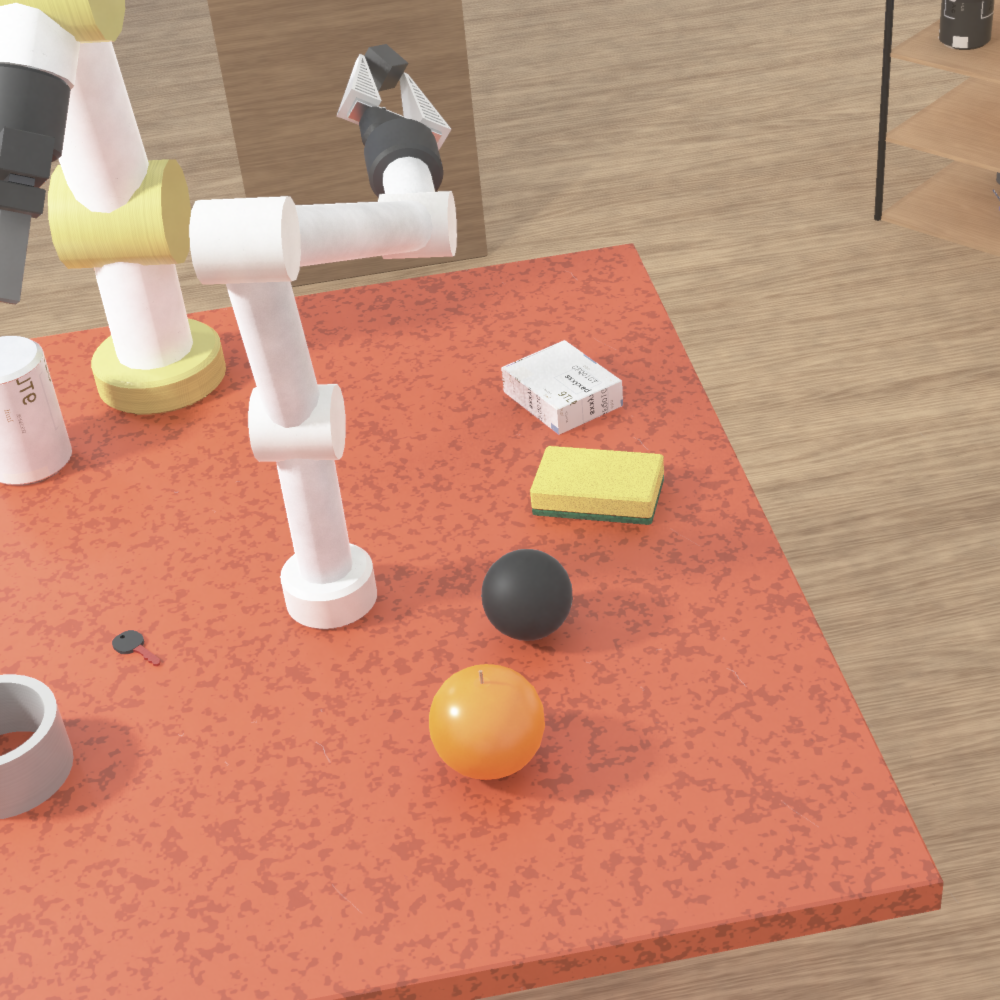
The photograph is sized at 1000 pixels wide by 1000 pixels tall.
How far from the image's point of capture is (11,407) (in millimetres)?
1397

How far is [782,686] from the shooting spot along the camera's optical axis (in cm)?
117.5

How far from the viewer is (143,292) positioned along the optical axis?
4.819ft

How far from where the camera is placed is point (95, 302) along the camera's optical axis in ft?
9.641

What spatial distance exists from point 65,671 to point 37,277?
192.2cm

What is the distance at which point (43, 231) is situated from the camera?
10.405ft

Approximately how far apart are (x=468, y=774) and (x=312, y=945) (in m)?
0.151

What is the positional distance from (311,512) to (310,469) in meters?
0.038

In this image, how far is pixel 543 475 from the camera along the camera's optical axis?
1352 millimetres

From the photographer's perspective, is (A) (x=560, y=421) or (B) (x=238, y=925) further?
(A) (x=560, y=421)

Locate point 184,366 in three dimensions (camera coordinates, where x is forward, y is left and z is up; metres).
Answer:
(1.513, 0.284, 0.120)

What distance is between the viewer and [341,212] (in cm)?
117.6

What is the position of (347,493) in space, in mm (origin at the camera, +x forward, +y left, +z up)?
(1399, 127, 5)

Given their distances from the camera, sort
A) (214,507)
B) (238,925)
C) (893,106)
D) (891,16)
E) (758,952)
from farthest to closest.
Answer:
(893,106), (891,16), (758,952), (214,507), (238,925)

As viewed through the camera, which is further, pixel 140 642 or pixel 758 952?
pixel 758 952

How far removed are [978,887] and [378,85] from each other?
1029mm

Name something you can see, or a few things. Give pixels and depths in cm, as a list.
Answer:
- key (132, 645): 126.4 cm
- box (562, 387): 144.8 cm

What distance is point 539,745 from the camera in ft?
3.664
